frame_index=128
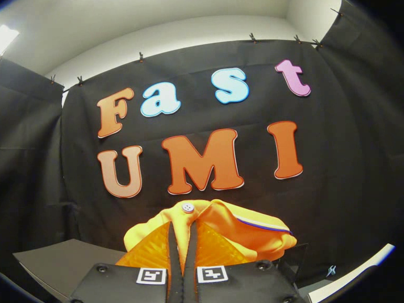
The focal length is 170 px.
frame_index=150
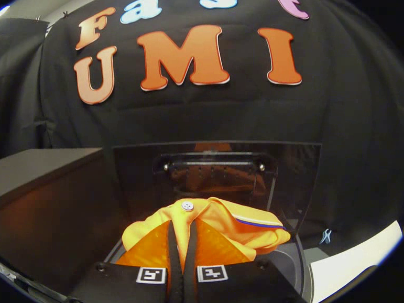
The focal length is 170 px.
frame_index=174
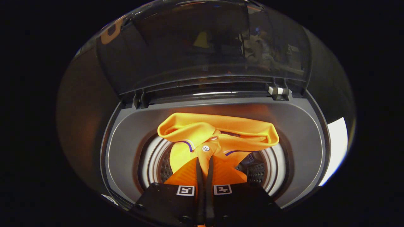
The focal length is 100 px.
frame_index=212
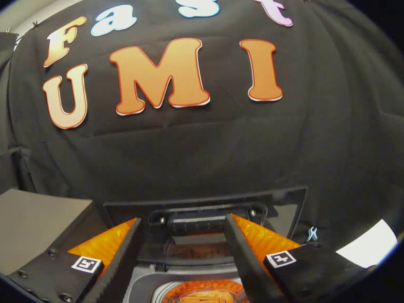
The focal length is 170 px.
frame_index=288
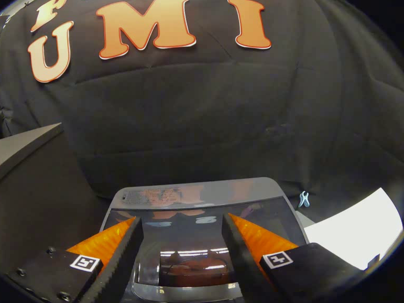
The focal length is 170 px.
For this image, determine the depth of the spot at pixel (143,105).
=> About 60.5 centimetres
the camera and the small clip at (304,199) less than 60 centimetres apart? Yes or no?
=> No
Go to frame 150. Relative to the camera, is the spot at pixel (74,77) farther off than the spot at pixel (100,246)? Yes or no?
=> Yes
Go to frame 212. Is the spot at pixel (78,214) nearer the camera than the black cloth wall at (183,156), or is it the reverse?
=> The spot at pixel (78,214)
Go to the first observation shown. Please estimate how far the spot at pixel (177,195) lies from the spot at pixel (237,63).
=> About 94.6 centimetres
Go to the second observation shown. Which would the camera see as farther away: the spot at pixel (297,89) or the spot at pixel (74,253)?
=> The spot at pixel (297,89)
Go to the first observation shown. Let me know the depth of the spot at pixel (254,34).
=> About 101.3 centimetres
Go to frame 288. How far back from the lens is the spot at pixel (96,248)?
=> About 7.4 centimetres
